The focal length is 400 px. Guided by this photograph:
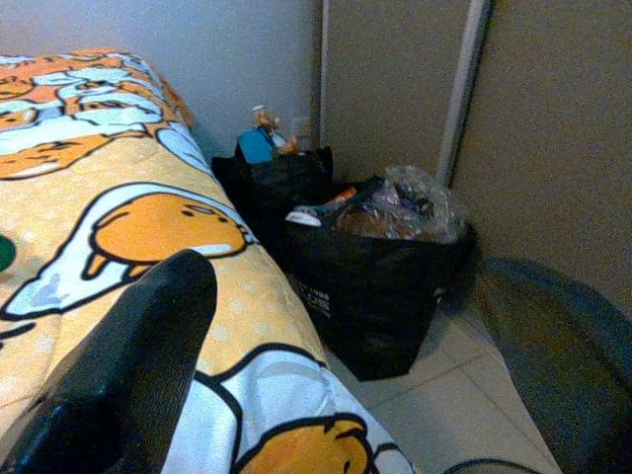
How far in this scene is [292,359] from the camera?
272mm

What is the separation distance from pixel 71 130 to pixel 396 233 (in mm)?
616

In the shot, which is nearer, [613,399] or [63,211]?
[613,399]

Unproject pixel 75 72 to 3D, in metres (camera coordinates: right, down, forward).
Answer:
(-0.483, -0.327, 0.820)

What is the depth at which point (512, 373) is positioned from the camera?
0.299ft

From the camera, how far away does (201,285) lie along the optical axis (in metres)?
0.091

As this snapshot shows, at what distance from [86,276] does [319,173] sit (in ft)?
3.051

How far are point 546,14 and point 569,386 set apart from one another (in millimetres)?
814

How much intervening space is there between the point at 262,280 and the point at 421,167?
0.795m

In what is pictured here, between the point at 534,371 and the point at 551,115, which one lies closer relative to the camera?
the point at 534,371

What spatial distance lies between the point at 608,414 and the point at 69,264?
0.319 meters

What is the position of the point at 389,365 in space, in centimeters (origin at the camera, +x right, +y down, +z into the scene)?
(17.4, 30.4, 92.8)

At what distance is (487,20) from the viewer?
787 mm

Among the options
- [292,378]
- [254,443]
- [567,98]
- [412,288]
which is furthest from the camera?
[412,288]

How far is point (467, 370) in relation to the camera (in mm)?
948

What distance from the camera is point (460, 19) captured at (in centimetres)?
82.2

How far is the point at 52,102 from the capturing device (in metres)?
0.637

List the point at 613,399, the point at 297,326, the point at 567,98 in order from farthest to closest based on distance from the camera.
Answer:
1. the point at 567,98
2. the point at 297,326
3. the point at 613,399

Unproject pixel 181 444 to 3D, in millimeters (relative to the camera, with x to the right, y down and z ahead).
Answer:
(-70, 111, 213)

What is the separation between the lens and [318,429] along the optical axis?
0.848 feet

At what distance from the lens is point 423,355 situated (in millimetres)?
990

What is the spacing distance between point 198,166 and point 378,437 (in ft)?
1.240

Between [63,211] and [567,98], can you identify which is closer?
[63,211]
